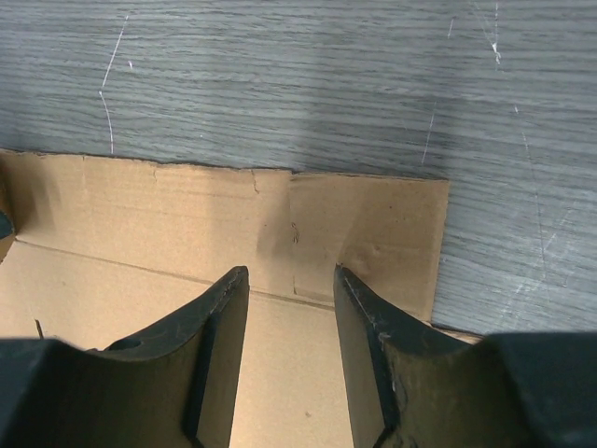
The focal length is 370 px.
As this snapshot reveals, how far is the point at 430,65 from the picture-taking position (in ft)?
0.389

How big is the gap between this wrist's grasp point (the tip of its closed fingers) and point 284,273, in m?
0.015

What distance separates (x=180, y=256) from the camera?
0.605ft

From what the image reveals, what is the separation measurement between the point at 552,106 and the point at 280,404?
0.573ft

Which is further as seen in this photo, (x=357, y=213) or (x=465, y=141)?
(x=357, y=213)

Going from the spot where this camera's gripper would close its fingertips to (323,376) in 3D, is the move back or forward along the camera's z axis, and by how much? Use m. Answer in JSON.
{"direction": "forward", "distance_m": 0.024}

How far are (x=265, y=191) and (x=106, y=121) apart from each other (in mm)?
90

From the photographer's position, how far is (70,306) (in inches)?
9.14

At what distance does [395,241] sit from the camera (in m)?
0.140

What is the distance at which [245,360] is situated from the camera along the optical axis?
0.190 metres

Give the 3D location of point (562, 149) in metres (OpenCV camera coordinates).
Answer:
(0.084, -0.024, 0.112)

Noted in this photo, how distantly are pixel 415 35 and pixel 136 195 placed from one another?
0.142 metres

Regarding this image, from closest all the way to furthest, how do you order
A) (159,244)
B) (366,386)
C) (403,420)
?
(403,420) < (366,386) < (159,244)

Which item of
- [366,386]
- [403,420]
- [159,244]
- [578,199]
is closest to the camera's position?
[403,420]

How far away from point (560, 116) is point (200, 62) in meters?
0.130

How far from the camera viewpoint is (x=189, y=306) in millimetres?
101

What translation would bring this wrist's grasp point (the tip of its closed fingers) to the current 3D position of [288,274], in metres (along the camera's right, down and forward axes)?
(0.000, 0.003, 0.014)

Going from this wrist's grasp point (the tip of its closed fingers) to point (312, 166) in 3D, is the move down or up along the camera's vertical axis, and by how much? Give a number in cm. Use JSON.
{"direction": "up", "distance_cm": 4.2}

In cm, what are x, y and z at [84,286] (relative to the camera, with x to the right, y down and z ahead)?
(-12.7, 3.5, 22.0)

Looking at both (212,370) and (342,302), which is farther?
(342,302)

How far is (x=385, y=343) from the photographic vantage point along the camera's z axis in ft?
0.234

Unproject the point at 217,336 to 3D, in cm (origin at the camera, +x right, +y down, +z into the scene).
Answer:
(-1.9, 2.7, 9.0)

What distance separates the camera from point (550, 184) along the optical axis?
0.116 metres

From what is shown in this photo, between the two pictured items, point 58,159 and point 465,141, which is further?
point 58,159

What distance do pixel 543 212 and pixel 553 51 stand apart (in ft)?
0.160

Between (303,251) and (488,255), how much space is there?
7.0 centimetres

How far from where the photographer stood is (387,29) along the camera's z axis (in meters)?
0.120
